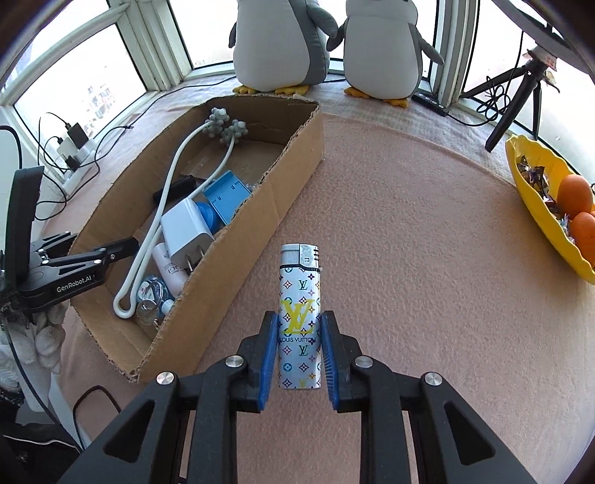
**Question:** Looking at this image, is the patterned lighter at [300, 358] too wide for a gripper whose fingers open to 0.4 inches?
[A] Yes
[B] No
**Answer:** [A]

**Question:** Please state how far the blue holder at [226, 194] has to travel left/right, up/down and forward/back, in directions relative to the camera, to get to the patterned lighter at [300, 358].
[A] right 2.7 inches, then down 4.4 inches, then back 3.7 inches
[B] left 2.7 inches, then down 4.4 inches, then back 3.7 inches
[C] right 2.7 inches, then up 4.4 inches, then back 3.7 inches
[D] left 2.7 inches, then up 4.4 inches, then back 3.7 inches
**Answer:** [A]

**Question:** Pick down or up: on screen, which way is the cardboard box at [263, 157] from the patterned lighter at [300, 358]?
[A] up
[B] down
**Answer:** [A]

**Question:** The patterned lighter at [300, 358] is the target. Does the cardboard box at [263, 157] need to go farther from the camera or closer to it to reach it? Pick one.
[A] farther
[B] closer
**Answer:** [B]

